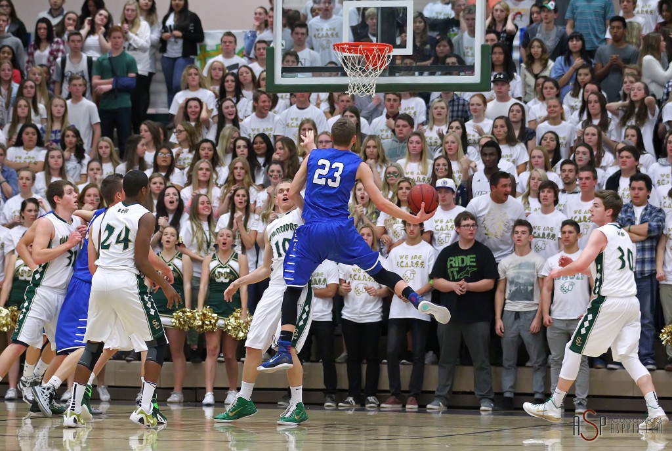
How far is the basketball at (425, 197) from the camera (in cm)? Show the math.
Edges: (407, 198), (438, 198)
Physical size ≈ 28.2 cm
Size in the image = 438 − 407 = 31 px
Focal length ≈ 1830 px
Distance = focal length × physical size / size in the image = 1830 × 28.2 / 31 = 1664.7 cm
